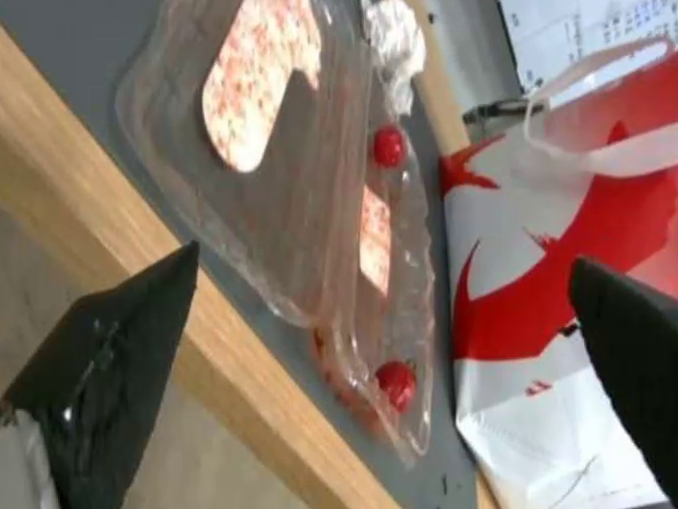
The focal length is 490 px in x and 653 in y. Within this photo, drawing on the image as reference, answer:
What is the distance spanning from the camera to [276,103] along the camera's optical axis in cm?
25.7

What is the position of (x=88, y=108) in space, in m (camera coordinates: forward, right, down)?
(0.159, -0.081, -0.036)

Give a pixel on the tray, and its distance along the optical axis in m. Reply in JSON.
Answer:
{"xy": [286, 142], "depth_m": 0.267}

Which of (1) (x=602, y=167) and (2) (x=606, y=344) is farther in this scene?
(1) (x=602, y=167)

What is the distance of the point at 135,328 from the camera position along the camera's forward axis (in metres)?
0.094

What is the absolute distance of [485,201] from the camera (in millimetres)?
507

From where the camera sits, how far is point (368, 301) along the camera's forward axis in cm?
29.6

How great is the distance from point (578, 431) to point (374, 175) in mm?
254

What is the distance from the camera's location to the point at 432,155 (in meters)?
0.589

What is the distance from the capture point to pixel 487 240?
0.477 m

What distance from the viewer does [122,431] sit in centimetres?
8.9

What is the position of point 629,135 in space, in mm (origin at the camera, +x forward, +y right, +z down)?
(405, 244, -75)

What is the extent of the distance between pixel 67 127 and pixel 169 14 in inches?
2.84

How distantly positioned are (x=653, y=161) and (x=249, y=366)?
1.092 feet

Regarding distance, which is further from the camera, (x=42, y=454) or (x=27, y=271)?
(x=27, y=271)

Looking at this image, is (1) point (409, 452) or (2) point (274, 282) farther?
(1) point (409, 452)

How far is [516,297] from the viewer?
1.399ft

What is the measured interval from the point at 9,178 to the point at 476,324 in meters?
0.382
